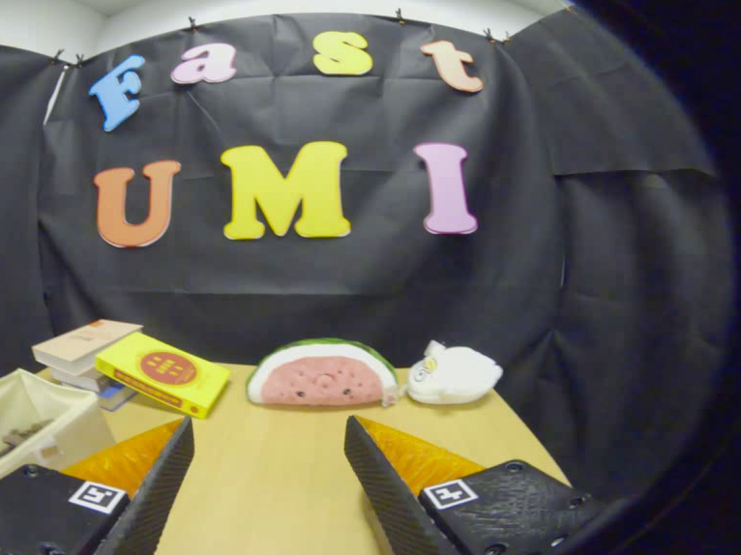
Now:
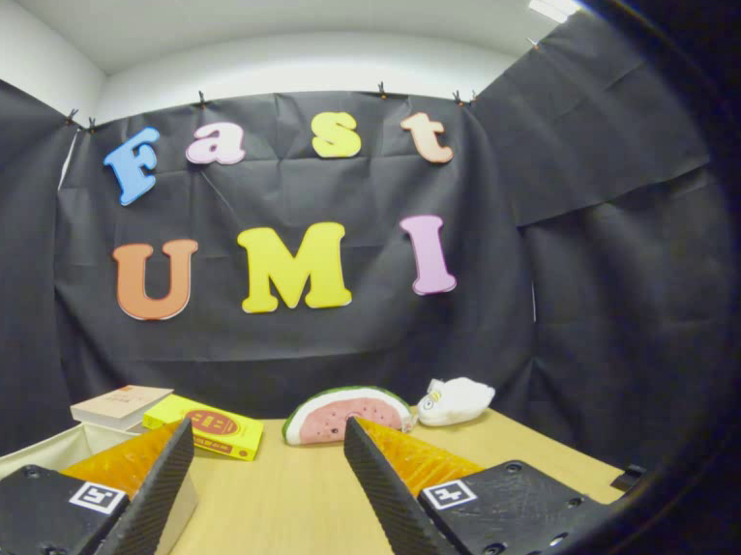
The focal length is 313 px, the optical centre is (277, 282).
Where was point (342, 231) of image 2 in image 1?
[344, 152]
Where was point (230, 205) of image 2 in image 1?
[216, 123]
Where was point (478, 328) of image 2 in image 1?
[496, 283]
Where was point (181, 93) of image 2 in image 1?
[174, 23]
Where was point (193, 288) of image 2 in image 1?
[174, 212]
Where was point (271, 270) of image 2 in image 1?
[258, 192]
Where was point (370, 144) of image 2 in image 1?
[384, 65]
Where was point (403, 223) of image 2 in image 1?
[419, 150]
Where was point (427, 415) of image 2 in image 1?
[417, 388]
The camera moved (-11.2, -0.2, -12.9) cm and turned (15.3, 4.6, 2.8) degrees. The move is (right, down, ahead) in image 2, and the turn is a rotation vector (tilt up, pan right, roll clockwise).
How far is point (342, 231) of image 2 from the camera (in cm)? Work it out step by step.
Same point in image 1: (344, 152)
Lens distortion: too large to triangulate
Estimated depth ≈ 101.3 cm
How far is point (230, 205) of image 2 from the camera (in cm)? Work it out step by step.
Same point in image 1: (216, 123)
Lens distortion: too large to triangulate
Estimated depth ≈ 104.9 cm
